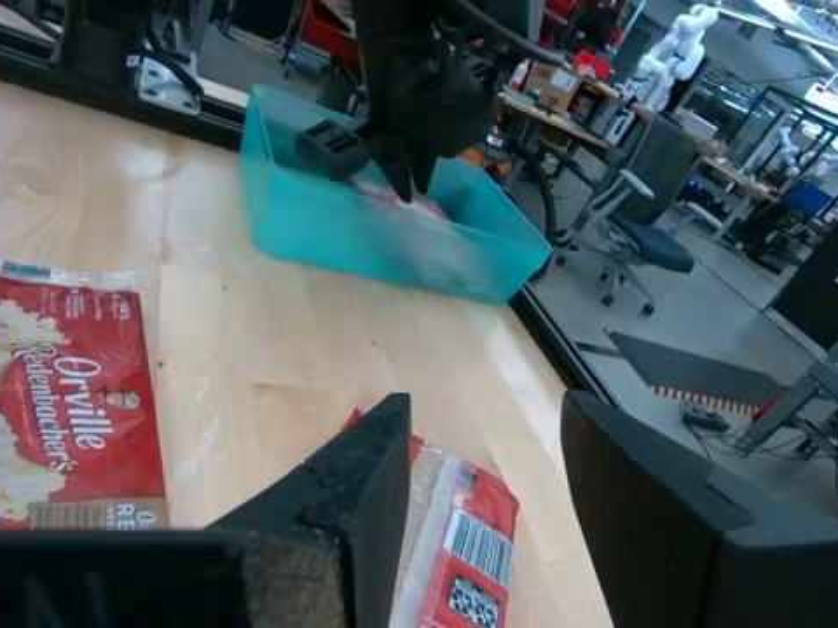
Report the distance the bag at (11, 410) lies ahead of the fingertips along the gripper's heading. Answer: Around 8.8 cm.
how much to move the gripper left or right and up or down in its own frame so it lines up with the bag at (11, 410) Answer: 16.9 cm left and 5.1 cm down.
